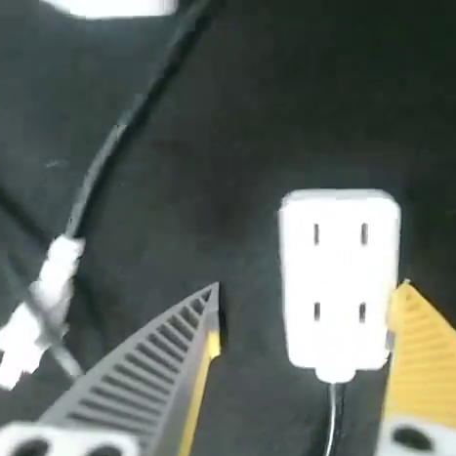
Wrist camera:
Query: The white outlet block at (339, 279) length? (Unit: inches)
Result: approx. 2.2 in
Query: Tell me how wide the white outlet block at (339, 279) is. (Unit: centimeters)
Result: approx. 2.9 cm
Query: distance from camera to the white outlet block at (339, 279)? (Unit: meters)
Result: approx. 0.118 m
